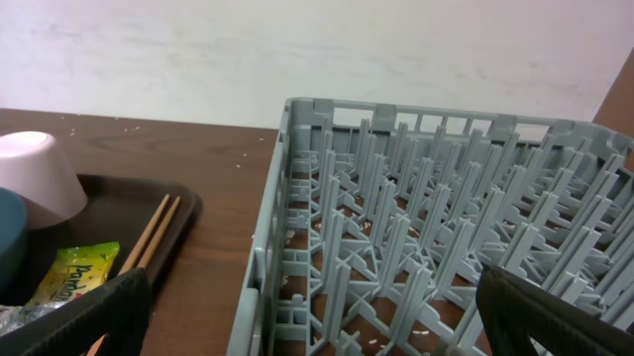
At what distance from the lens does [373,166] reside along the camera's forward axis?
0.39 metres

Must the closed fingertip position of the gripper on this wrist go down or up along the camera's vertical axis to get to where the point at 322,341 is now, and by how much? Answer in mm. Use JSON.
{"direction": "down", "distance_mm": 94}

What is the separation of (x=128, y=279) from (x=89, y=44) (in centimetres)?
61.1

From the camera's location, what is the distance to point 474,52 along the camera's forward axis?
0.53m

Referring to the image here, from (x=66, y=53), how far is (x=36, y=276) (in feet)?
1.41

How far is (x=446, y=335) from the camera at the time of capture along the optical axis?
9.90 inches

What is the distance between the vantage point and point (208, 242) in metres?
0.34

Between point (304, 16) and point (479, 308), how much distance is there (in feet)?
1.68

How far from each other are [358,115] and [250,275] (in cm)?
43.5

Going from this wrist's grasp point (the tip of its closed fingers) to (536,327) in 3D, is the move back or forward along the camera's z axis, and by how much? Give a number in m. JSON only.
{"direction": "back", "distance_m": 0.026}

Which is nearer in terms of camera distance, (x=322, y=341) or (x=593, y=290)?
(x=322, y=341)

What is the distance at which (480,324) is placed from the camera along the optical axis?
0.23 meters

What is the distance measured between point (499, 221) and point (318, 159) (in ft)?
0.83

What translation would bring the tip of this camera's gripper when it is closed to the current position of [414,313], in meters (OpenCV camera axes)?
(0.075, 0.067, 0.142)

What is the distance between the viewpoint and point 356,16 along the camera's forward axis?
0.51m

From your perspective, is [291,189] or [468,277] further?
[291,189]

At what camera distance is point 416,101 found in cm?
57.6

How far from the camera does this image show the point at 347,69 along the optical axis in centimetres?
54.9

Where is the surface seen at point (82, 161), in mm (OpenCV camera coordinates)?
(-331, -21, 456)

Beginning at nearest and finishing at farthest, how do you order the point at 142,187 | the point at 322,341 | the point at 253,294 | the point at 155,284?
1. the point at 253,294
2. the point at 322,341
3. the point at 155,284
4. the point at 142,187

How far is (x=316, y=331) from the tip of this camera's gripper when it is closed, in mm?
191

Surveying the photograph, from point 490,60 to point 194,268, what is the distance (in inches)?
21.73

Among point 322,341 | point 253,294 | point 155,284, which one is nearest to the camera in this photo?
point 253,294

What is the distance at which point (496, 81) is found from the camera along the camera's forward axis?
21.87 inches

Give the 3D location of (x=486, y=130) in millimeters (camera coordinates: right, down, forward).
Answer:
(268, -73, 496)

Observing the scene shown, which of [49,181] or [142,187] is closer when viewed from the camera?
[49,181]

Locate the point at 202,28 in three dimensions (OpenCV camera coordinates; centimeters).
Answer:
(-18.1, -24.2, 51.9)
